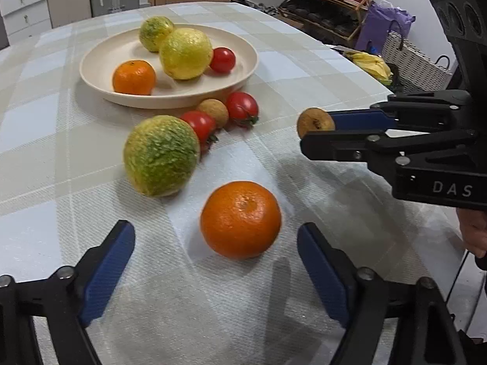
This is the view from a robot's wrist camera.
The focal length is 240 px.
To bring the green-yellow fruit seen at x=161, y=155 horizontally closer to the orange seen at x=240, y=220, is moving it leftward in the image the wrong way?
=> yes
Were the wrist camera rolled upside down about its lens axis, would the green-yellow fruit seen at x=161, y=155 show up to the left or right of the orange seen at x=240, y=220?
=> right
